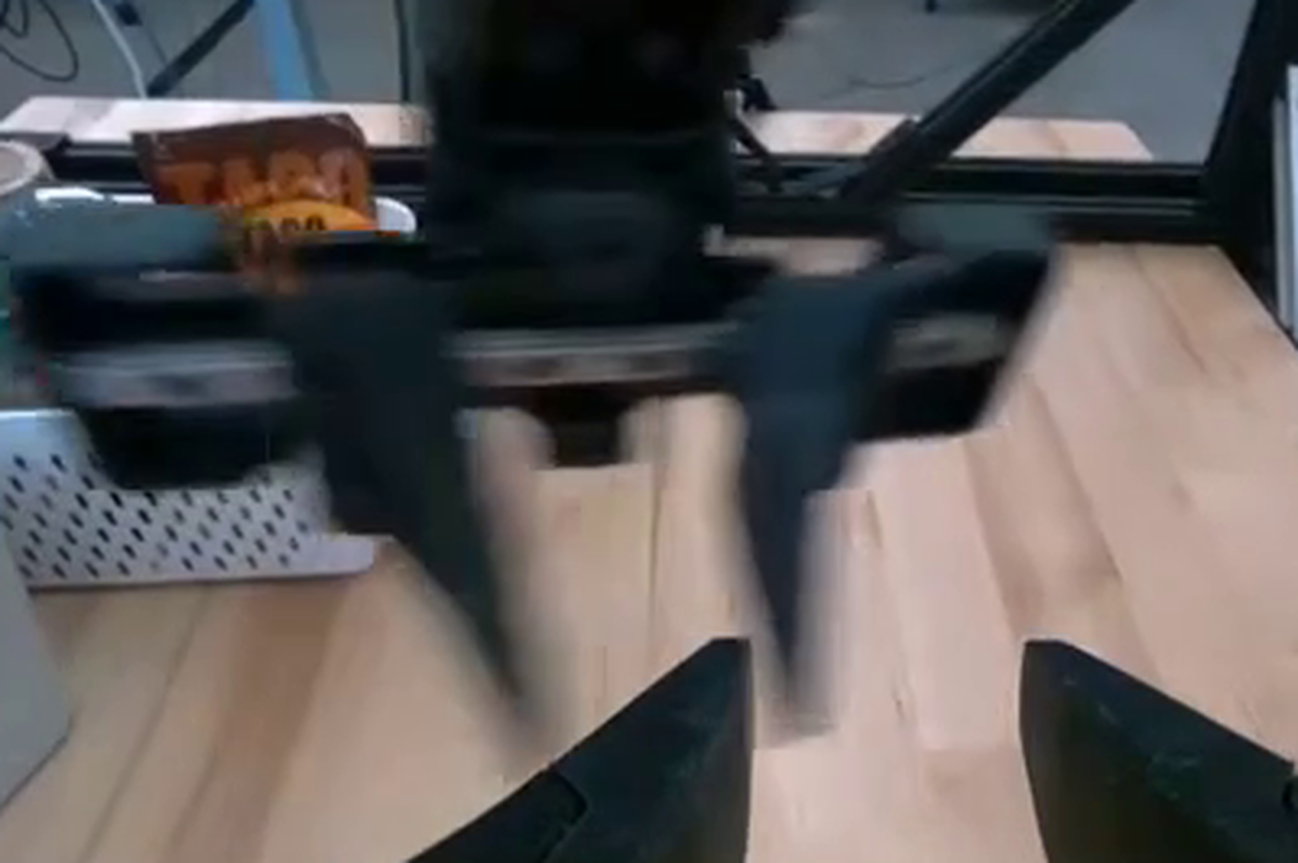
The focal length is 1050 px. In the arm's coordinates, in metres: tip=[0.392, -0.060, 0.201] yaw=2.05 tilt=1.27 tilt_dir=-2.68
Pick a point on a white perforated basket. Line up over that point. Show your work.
White perforated basket: at (92, 533)
Spot straight below the gripper: below the picture
Gap right in the picture ≈ -0.246 m
Gap up in the picture ≈ 0.202 m
Picture right, in the arm's axes = (cos(yaw), sin(yaw)) = (cos(2.05), sin(2.05)) = (-0.461, 0.887)
Picture up, in the arm's axes = (-sin(yaw), cos(yaw)) = (-0.887, -0.461)
Move = gap right × picture right + gap up × picture up = -0.246 × (-0.461, 0.887) + 0.202 × (-0.887, -0.461) = (-0.066, -0.311) m
Goal = tip + move = (0.392, -0.060) + (-0.066, -0.311) = (0.326, -0.371) m
Length of the move = √((-0.066)² + (-0.311)²) = 0.318 m
Lined up to begin with (within 0.02 m)? 0.318 ≥ 0.02, so no
